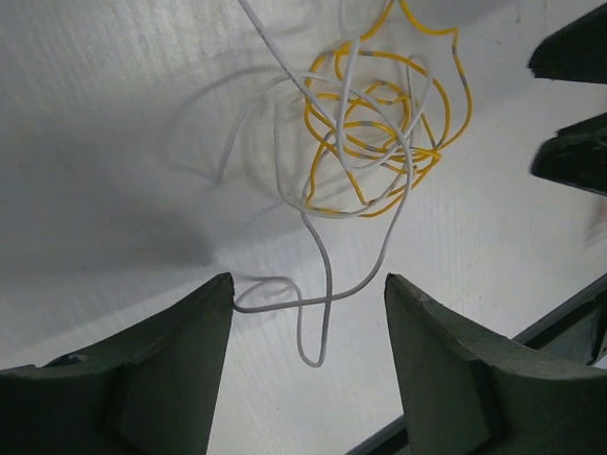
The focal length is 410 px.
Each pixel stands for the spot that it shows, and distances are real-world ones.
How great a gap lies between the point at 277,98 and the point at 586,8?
0.533 feet

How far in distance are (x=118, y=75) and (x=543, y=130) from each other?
20.5 cm

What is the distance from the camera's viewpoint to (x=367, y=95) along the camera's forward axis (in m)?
0.14

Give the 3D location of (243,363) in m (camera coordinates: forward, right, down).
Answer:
(0.181, -0.027, 0.060)

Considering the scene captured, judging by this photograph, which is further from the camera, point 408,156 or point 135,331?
point 408,156

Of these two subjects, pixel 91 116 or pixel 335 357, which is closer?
pixel 91 116

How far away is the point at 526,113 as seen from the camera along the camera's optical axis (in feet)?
0.66

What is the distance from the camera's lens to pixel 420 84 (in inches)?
6.35

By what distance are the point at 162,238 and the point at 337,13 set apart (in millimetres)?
94

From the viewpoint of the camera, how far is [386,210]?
18.0 cm

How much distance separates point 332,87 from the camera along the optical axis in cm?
14.4

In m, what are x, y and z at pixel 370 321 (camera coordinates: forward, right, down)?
(0.212, 0.035, 0.049)

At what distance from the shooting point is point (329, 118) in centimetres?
14.6

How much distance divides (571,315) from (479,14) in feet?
0.95

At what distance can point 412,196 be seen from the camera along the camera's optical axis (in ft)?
0.61

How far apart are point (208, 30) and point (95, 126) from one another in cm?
4.2

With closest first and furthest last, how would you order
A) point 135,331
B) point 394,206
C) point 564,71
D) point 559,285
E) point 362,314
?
point 135,331 < point 564,71 < point 394,206 < point 362,314 < point 559,285

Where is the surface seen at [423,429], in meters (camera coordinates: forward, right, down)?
(0.096, 0.029, 0.048)

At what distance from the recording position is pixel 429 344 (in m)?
0.09

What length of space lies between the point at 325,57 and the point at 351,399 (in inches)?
7.36

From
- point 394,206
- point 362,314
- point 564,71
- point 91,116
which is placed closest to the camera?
point 91,116

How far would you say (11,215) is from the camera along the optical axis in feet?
0.37

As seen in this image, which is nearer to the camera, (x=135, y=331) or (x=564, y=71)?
(x=135, y=331)
